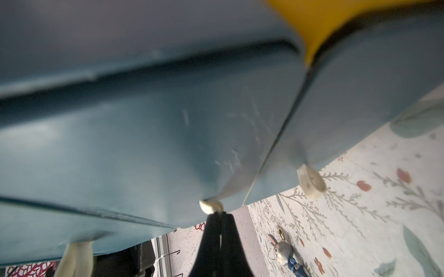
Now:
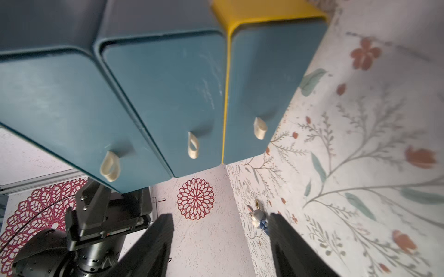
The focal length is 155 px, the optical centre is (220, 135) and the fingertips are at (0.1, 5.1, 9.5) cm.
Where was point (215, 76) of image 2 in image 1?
[257, 140]
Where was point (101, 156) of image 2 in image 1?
[59, 251]
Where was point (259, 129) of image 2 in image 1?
[310, 185]
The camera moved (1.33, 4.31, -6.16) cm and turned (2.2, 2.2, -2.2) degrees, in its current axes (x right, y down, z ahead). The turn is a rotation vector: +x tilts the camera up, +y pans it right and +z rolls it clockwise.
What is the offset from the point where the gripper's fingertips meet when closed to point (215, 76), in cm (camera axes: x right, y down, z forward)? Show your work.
Match in image 1: (257, 140)
Lens distortion: small
Corrected for the turn = (257, 140) rotated by (-2.2, -2.2, 2.2) degrees = (251, 147)
Parallax in y = 147 - 76 = 71 px
Pixels from centre = 147 - 135 = 12 px
Depth = (focal length * move down - pixels from centre * move ahead) / parallax = (155 * 4.31 - 12 * (-6.16)) / 71 = (668.05 - (-73.92)) / 71 = 741.97 / 71 = 10.5 cm
Right of the camera ≈ -0.3 cm
Down from the camera ≈ -3.7 cm
Offset = (right, down, depth) - fingertips = (-0.3, -3.7, 10.5) - (0.1, 5.1, 9.5) = (-0.4, -8.8, 1.0) cm
Would the fingertips close on that exact spot? no
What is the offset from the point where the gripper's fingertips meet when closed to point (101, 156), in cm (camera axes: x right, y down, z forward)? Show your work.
Match in image 1: (59, 251)
Lens distortion: small
Corrected for the turn = (59, 251) rotated by (-2.2, -2.2, 2.2) degrees = (36, 259)
Parallax in y = 259 - 156 = 103 px
Pixels from centre = 259 - 135 = 124 px
Depth = (focal length * move down - pixels from centre * move ahead) / parallax = (155 * 4.31 - 124 * (-6.16)) / 103 = (668.05 - (-763.84)) / 103 = 1431.89 / 103 = 13.9 cm
Right of the camera = (x - centre x) * depth / focal length = (101 - 220) * 13.9 / 155 = -10.7 cm
Down from the camera = (y - centre y) * depth / focal length = (156 - 135) * 13.9 / 155 = 1.9 cm
Offset = (right, down, depth) - fingertips = (-10.7, 1.9, 13.9) - (0.1, 5.1, 9.5) = (-10.8, -3.2, 4.4) cm
Would the fingertips close on that exact spot? no
